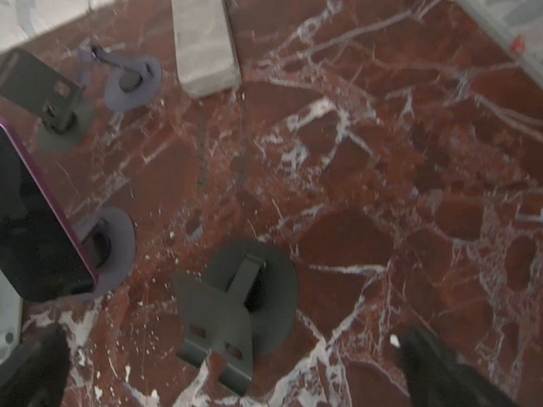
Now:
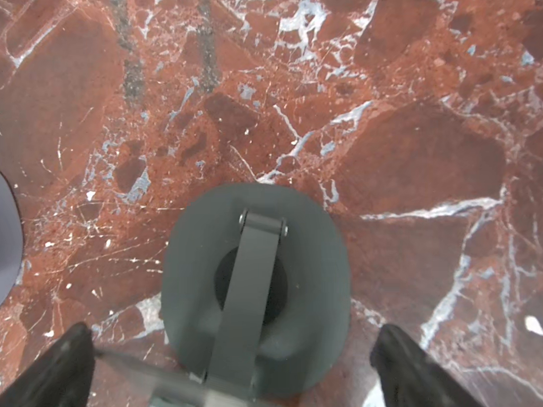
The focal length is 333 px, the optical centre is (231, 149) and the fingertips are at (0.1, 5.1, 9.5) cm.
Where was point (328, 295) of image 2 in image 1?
[284, 305]
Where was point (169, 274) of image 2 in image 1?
[204, 281]
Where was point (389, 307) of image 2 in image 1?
[316, 317]
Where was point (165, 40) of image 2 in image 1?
[221, 158]
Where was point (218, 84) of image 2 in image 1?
[244, 184]
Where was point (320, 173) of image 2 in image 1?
[291, 239]
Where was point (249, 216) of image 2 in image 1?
[247, 254]
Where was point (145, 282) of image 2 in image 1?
[192, 284]
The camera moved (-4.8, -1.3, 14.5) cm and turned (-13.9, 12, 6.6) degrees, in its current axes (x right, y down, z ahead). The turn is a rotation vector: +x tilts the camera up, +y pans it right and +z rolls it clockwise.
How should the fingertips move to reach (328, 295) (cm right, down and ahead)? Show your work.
Same point in image 1: (284, 305)
Lens distortion: small
Without the rotation = (284, 305) rotated by (13.9, -12, -6.6) degrees = (224, 211)
Parallax in x = 224 − 328 = -104 px
Pixels from centre = 224 − 231 = -7 px
Depth = (focal length × move right − pixels from centre × move ahead) ÷ parallax = (333 × (-4.8) − (-7) × 14.5) ÷ (-104) = (-1598.4 − (-101.5)) ÷ (-104) = -1496.9 ÷ (-104) = 14.4 cm
Right of the camera ≈ 4.2 cm
Down from the camera ≈ 5.9 cm
Offset = (right, down, depth) − fingertips = (4.2, 5.9, 14.4) − (0.1, 5.1, 9.5) = (4.1, 0.8, 4.9) cm
If I closed now, would that point be between the fingertips? no
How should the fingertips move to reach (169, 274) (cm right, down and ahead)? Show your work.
Same point in image 1: (204, 281)
Lens distortion: small, but non-square pixels can throw off triangulation
Estimated depth ≈ 15.4 cm
Right of the camera ≈ -2.9 cm
Down from the camera ≈ 5.4 cm
Offset = (right, down, depth) − fingertips = (-2.9, 5.4, 15.4) − (0.1, 5.1, 9.5) = (-3.0, 0.3, 5.9) cm
If I closed now, would that point be between the fingertips? no
